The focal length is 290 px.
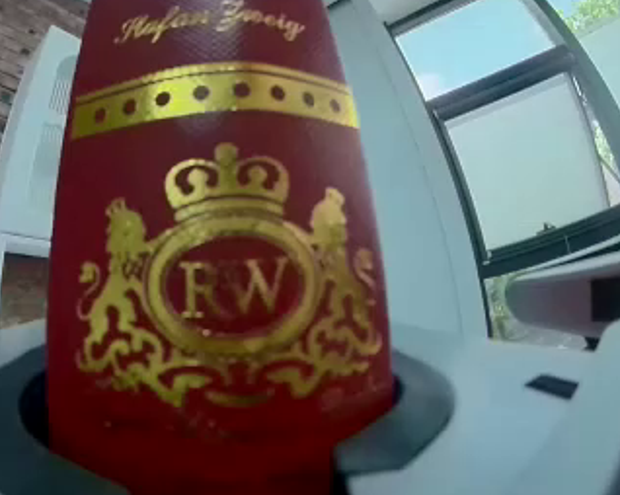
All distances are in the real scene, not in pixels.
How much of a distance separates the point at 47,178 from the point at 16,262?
36.2 centimetres

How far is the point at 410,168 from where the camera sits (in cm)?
137.7

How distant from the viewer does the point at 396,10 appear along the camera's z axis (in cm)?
154.4

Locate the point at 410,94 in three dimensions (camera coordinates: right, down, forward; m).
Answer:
(0.524, -0.694, 1.338)

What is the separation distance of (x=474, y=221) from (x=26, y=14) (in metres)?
2.328

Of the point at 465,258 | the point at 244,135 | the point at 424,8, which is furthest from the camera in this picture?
the point at 424,8

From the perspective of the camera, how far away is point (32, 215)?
471 mm

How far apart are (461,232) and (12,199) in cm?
153.4

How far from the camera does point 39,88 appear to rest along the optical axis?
1.520 feet

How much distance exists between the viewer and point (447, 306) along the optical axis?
52.12 inches

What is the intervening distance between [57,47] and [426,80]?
6.180ft

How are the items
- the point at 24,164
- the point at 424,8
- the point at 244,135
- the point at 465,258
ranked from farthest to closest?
the point at 424,8
the point at 465,258
the point at 24,164
the point at 244,135

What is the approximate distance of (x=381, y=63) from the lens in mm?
1413

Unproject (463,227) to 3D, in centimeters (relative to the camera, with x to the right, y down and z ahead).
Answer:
(64.5, -6.0, 128.1)

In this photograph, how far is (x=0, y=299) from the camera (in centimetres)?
58.4

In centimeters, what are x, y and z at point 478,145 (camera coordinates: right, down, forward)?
(93.9, -48.7, 154.6)

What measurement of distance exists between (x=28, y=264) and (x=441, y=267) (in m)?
1.558

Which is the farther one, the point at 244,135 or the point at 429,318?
the point at 429,318

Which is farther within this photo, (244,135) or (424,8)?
(424,8)

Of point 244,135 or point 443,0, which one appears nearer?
point 244,135

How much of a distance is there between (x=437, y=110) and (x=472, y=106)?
0.192 m

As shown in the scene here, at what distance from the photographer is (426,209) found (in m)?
1.355

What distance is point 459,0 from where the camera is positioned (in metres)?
1.468
